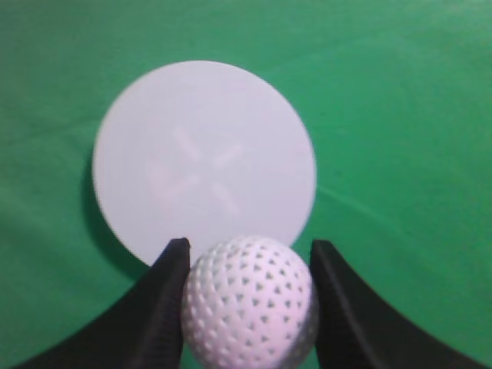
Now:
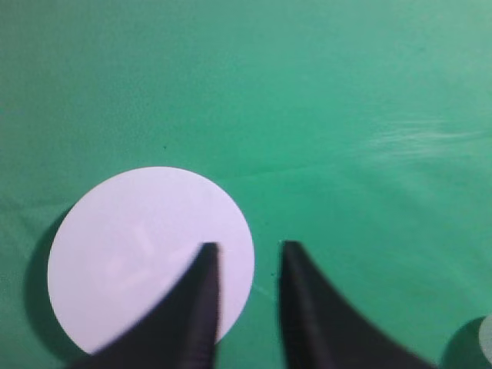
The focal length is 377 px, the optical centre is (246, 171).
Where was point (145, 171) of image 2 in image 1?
[177, 68]
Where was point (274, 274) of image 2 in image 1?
[338, 172]
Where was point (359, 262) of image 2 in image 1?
[450, 147]
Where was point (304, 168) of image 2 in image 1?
[364, 40]
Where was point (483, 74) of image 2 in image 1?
out of view
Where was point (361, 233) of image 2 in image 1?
[450, 110]
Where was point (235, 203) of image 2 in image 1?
[283, 94]
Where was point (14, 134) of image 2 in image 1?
[50, 54]
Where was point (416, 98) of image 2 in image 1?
out of view
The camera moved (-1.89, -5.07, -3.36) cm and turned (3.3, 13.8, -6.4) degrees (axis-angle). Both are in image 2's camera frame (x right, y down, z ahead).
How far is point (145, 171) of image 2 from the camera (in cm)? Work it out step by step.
Same point in image 1: (177, 68)
Lens distortion: small
With the camera's turn undone = (177, 68) rotated by (-3.3, -13.8, 6.4) degrees = (91, 72)
Disparity in y = 72 - 171 = -99 px
Pixels from centre = 72 - 171 = -99 px
Depth = (focal length * move down - pixels from centre * move ahead) / disparity = (377 * (-5.07) - (-99) * (-3.36)) / (-99) = (-1911.39 - 332.64) / (-99) = -2244.03 / (-99) = 22.7 cm
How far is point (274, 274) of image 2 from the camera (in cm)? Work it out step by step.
Same point in image 1: (338, 172)
Lens distortion: small
With the camera's turn undone = (338, 172) rotated by (-3.3, -13.8, 6.4) degrees = (244, 198)
Disparity in y = 198 - 274 = -76 px
Pixels from centre = 198 - 171 = 27 px
Depth = (focal length * move down - pixels from centre * move ahead) / disparity = (377 * (-5.07) - 27 * (-3.36)) / (-76) = (-1911.39 - (-90.72)) / (-76) = -1820.67 / (-76) = 24.0 cm
